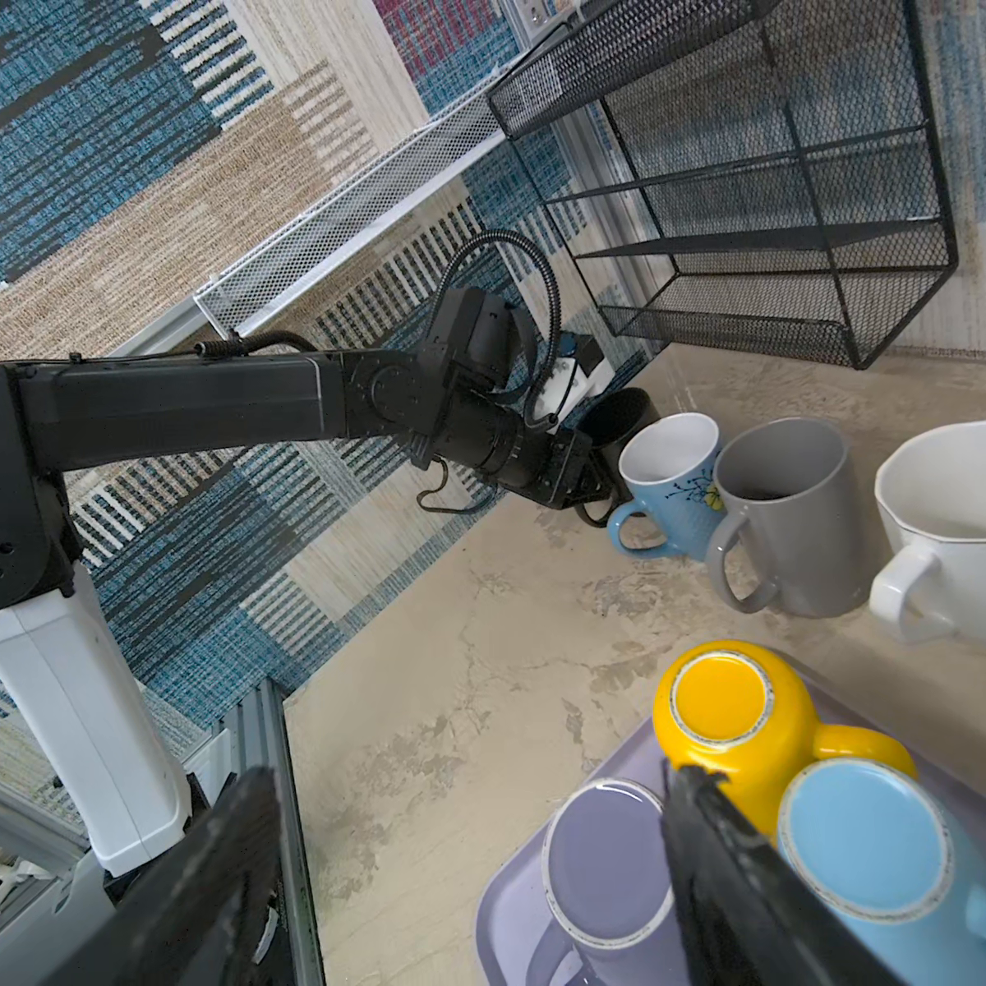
Prompt: To make the white mug seen at (982, 487) bump the yellow mug seen at (740, 724) by a sideways shove, should the shove go rightward or leftward, as the camera sees it?
Response: leftward

Prompt: If the gripper slid straight sideways into the white mug seen at (982, 487), which side of the white mug seen at (982, 487), as the camera sees it, would not take the hit, left or right?
Response: right

Prompt: Where should a robot be, left or right of the grey mug seen at (785, 470), to pull it away from the side edge of the picture it's nearest?
Response: left

Prompt: Laying a cloth over one half of the frame, left or right, which half leaves the light blue mug seen at (664, 498) uncovered?
Response: left

